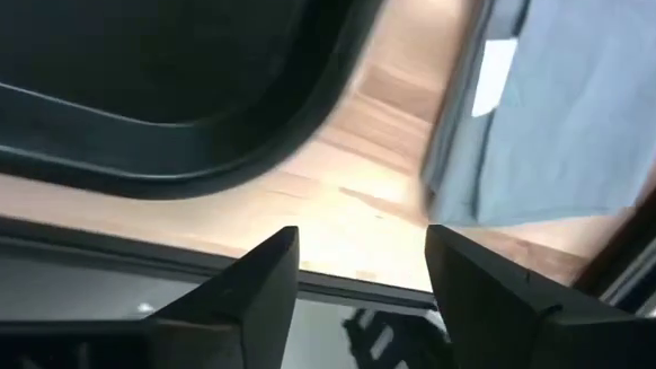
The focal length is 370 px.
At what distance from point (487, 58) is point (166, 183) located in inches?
5.79

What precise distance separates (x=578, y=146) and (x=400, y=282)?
0.133 meters

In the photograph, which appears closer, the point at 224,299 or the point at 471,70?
the point at 224,299

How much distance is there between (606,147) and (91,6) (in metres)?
0.264

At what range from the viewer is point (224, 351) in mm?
50

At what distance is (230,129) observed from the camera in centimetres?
15.4

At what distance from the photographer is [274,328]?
0.076 meters

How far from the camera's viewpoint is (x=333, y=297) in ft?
0.754

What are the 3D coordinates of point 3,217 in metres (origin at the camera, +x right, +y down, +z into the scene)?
(-0.139, 0.014, 0.158)

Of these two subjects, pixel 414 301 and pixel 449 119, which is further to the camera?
pixel 414 301

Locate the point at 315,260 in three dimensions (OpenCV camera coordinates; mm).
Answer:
(-7, 44, 211)

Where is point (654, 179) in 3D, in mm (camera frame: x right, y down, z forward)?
(222, -3, 241)

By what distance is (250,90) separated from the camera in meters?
0.155

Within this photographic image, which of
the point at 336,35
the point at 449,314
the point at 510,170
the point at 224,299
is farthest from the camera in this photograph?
the point at 510,170

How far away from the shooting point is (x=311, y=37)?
0.143 m

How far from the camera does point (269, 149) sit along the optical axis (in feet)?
0.494

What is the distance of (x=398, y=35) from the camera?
0.511 feet

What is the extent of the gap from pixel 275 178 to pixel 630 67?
0.628 ft

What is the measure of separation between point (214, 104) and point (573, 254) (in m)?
0.267

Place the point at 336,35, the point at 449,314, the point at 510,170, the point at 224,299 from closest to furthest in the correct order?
1. the point at 224,299
2. the point at 449,314
3. the point at 336,35
4. the point at 510,170

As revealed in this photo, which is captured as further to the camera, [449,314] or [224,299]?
[449,314]

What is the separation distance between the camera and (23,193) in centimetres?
15.4

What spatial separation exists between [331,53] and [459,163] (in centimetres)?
8.8
